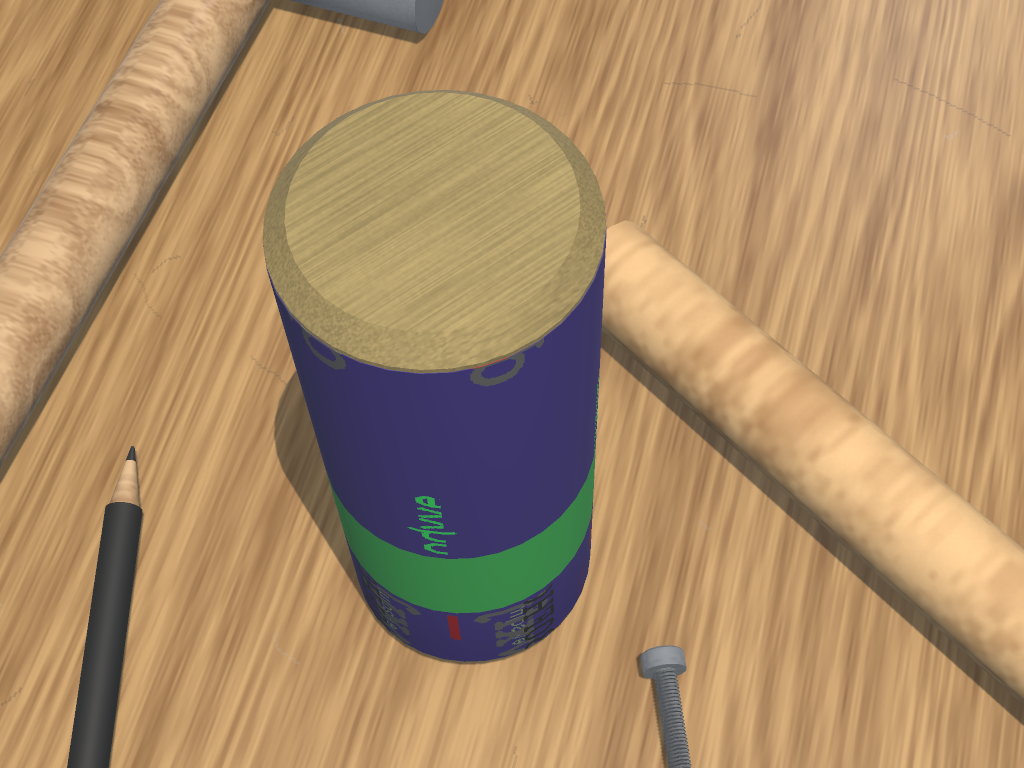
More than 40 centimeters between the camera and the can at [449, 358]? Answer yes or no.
no
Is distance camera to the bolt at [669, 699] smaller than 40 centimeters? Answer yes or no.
yes
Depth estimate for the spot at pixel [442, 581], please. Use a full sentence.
The range from the camera to the spot at pixel [442, 581] is 28.9 centimeters.
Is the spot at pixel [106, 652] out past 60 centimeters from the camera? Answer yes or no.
no
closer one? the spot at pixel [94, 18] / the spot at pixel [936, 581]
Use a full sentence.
Out of the spot at pixel [94, 18] and the spot at pixel [936, 581], closest to the camera is the spot at pixel [936, 581].
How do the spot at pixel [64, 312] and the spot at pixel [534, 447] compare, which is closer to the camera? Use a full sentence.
Looking at the spot at pixel [64, 312] and the spot at pixel [534, 447], what sits nearer the lens is the spot at pixel [534, 447].
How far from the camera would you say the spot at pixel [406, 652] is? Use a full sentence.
The image puts the spot at pixel [406, 652] at a depth of 33.4 centimeters.
